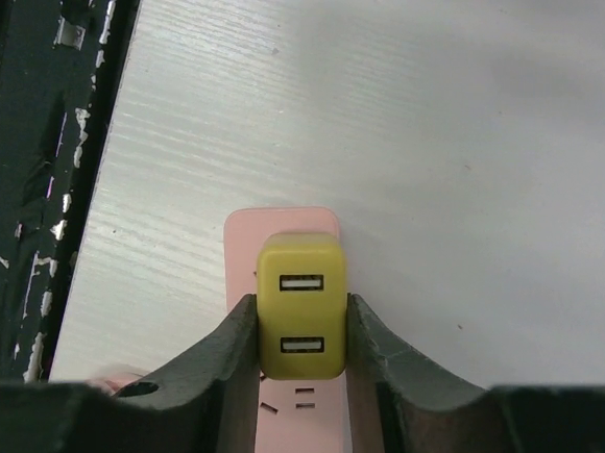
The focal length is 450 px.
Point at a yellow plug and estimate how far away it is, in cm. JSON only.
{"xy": [301, 260], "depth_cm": 12.4}
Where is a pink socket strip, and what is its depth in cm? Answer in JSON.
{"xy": [298, 443], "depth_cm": 17.7}
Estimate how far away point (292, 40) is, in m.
0.185
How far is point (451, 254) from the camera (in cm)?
19.8
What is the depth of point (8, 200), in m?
0.192
